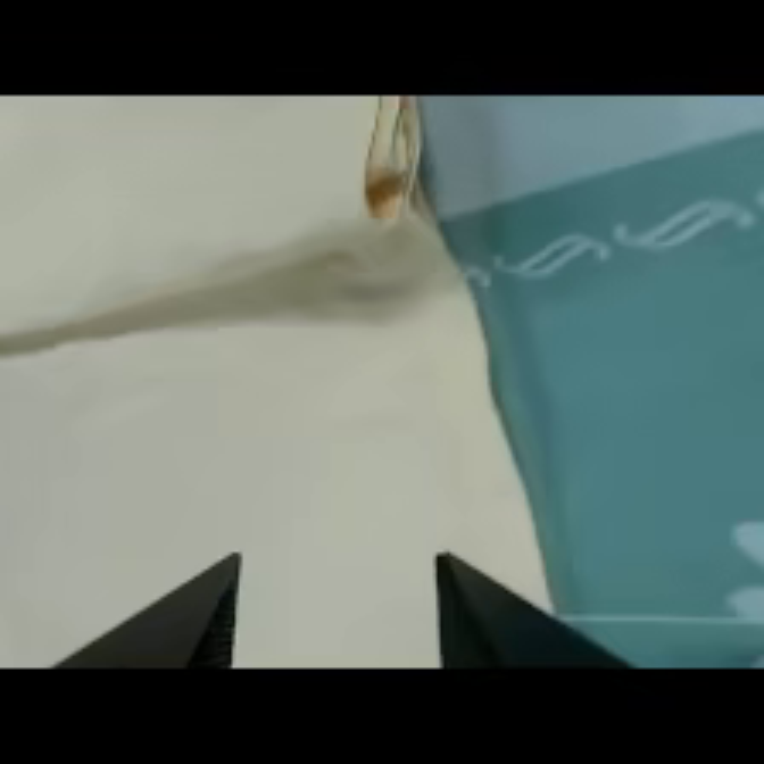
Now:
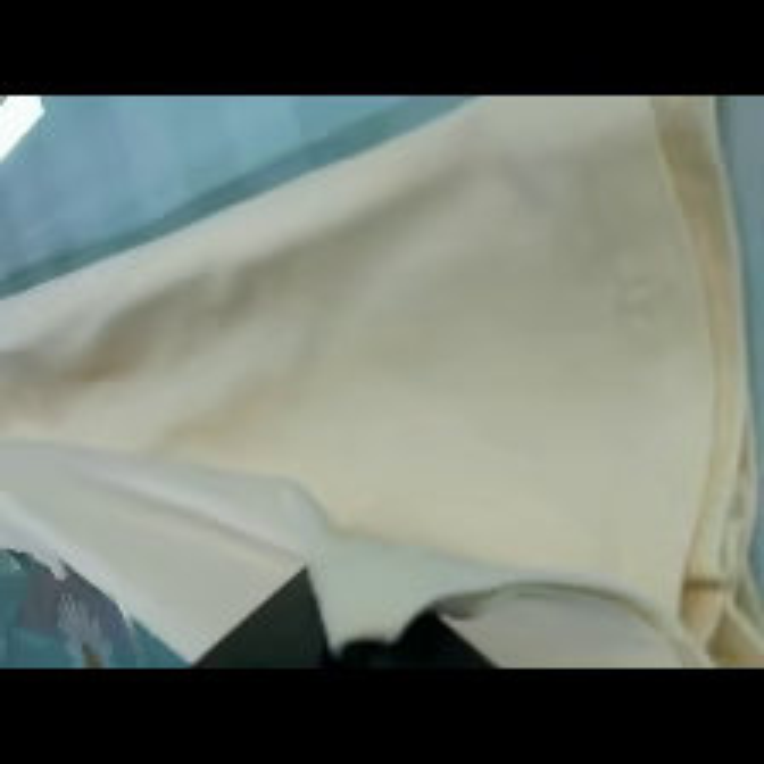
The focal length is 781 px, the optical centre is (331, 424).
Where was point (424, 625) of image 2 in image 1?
on the gripper
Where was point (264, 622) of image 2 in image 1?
on the gripper
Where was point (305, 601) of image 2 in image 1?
on the gripper
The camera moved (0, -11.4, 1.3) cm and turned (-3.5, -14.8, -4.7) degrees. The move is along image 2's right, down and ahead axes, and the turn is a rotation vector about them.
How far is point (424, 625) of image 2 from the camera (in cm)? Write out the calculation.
Match in image 1: it moves with the camera, so can't triangulate
Depth by eye: about 14.8 cm
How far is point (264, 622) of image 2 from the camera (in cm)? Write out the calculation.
Match in image 1: it moves with the camera, so can't triangulate
Depth by eye: about 14.9 cm
